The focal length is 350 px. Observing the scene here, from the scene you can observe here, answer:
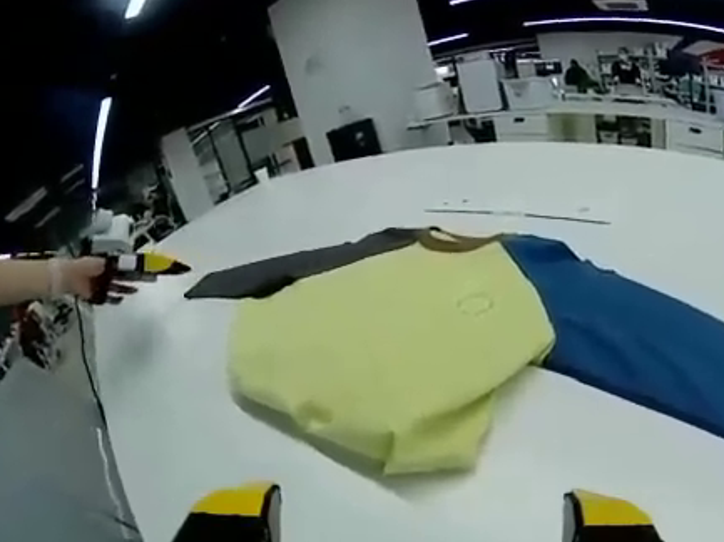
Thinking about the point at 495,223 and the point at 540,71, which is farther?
the point at 540,71

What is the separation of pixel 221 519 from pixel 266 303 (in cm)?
35.7

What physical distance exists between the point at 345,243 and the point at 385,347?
28.7 centimetres

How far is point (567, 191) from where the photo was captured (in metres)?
0.495

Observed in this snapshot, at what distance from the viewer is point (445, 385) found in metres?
0.208

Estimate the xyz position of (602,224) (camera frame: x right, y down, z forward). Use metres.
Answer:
(0.297, -0.069, 0.368)

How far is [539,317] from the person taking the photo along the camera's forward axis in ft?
0.830

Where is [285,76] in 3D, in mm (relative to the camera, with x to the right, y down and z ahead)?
(-813, -1939, 3066)

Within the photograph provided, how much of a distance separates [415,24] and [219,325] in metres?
3.431

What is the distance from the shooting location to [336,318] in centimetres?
33.7

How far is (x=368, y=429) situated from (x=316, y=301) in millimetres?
209

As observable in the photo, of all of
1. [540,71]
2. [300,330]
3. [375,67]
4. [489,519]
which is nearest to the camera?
[489,519]

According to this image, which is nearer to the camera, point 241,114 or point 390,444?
point 390,444

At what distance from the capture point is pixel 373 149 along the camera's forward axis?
2.720m

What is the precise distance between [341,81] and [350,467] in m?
3.060

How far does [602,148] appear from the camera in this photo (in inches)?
28.72

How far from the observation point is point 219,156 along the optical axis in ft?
18.312

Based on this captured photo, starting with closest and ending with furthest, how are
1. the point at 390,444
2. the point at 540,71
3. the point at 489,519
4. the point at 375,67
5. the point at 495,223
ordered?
the point at 489,519 < the point at 390,444 < the point at 495,223 < the point at 375,67 < the point at 540,71

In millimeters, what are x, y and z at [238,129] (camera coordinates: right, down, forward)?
(-2201, -2500, 5572)

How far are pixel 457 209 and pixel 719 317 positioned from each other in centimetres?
40.1

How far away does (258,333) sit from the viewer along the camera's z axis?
34.6 cm

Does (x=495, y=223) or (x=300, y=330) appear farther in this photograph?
(x=495, y=223)

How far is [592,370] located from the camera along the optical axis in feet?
0.624
